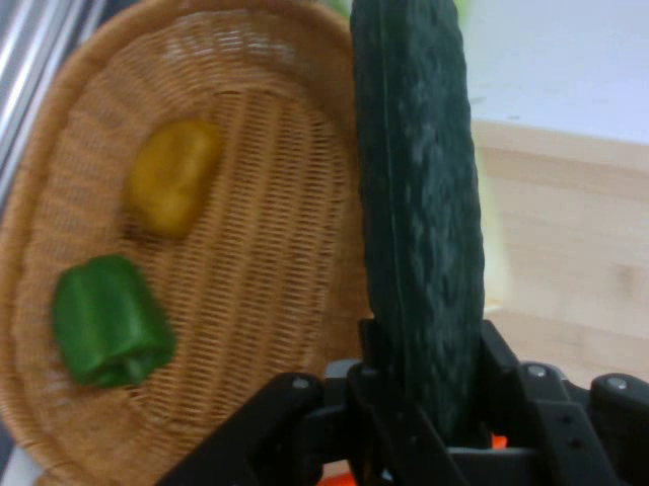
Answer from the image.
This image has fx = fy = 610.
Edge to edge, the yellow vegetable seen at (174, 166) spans 5.5 cm.
